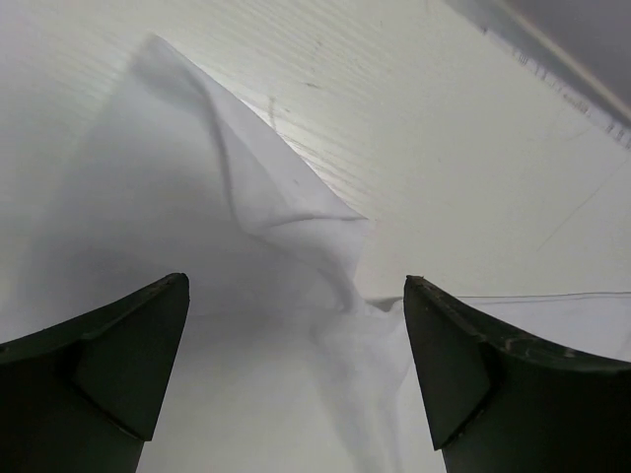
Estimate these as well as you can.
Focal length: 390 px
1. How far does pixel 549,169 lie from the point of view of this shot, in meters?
0.271m
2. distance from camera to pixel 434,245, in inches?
10.0in
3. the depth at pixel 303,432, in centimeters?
25.1cm
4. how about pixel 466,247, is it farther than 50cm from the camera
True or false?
false
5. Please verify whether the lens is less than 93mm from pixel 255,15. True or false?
false
